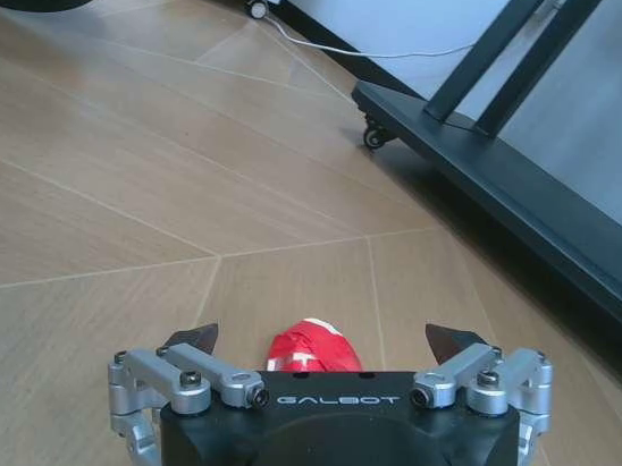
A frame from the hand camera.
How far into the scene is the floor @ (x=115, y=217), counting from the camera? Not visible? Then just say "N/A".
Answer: 12.1 inches.
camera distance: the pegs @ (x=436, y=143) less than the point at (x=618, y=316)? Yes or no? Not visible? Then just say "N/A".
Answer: N/A
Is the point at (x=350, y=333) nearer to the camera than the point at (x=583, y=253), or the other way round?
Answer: The point at (x=350, y=333).
